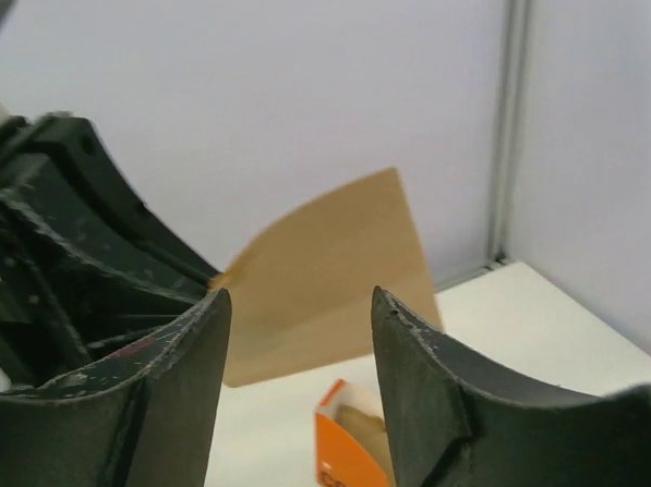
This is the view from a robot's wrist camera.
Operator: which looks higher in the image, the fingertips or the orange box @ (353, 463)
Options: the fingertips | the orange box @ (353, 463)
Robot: the fingertips
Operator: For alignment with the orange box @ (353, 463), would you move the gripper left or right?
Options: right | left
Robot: right
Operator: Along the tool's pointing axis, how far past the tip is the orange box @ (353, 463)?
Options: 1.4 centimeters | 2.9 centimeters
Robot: 2.9 centimeters
